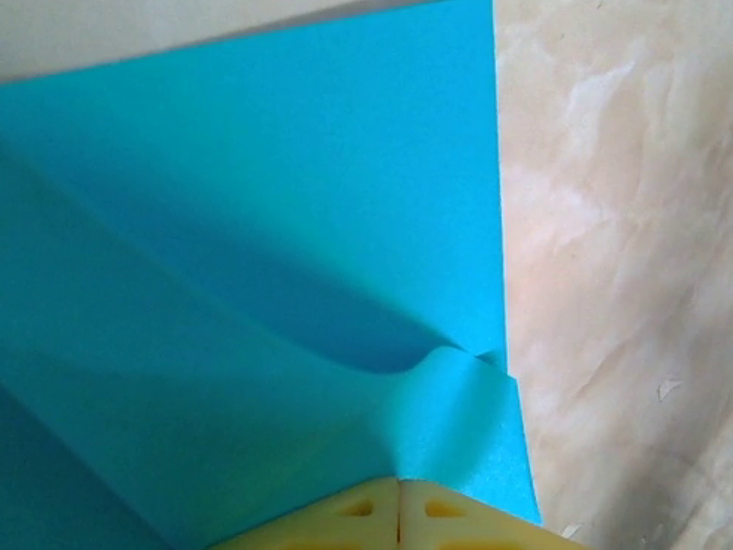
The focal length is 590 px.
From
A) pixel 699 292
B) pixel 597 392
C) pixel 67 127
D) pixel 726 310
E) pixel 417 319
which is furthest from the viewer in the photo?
pixel 726 310

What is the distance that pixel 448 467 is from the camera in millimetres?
95

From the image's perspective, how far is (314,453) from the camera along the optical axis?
76 millimetres

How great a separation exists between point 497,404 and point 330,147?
58 millimetres

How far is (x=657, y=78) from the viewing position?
11.4 cm

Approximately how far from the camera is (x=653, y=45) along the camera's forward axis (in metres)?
0.110

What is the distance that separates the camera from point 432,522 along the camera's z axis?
0.074 metres

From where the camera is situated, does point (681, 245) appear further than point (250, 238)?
Yes

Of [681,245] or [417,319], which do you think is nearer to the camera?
[417,319]

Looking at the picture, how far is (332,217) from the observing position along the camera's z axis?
6.9cm

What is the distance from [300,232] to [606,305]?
0.279 ft

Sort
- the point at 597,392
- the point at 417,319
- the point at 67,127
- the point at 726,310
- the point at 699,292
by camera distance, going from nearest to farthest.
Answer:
the point at 67,127
the point at 417,319
the point at 597,392
the point at 699,292
the point at 726,310

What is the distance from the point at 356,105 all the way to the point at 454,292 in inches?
1.28

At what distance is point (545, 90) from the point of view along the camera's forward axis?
9.1cm

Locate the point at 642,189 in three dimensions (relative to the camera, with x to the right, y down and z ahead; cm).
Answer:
(5.9, -1.8, 12.2)

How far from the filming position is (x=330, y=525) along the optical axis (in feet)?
0.241

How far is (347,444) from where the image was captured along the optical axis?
79 mm

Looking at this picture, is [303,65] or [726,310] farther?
[726,310]

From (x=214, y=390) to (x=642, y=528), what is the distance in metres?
0.180

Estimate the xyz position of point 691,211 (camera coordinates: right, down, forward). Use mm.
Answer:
(81, -16, 143)

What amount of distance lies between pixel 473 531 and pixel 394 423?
0.019m

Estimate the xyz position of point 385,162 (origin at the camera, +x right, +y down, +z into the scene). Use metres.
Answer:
(0.002, -0.014, 0.072)

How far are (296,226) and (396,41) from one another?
0.025 m
